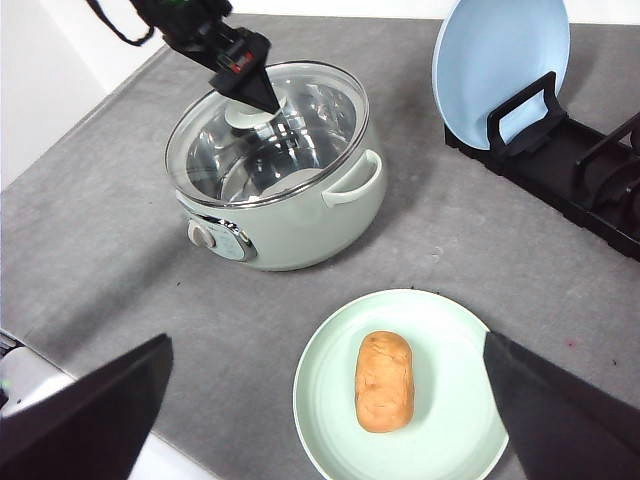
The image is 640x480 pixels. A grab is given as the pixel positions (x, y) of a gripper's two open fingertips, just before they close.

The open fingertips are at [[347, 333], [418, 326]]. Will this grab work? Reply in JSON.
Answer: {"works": false, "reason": "slips"}

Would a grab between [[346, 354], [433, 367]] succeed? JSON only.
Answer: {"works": true}

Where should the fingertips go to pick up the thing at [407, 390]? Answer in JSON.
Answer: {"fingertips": [[347, 385], [426, 382]]}

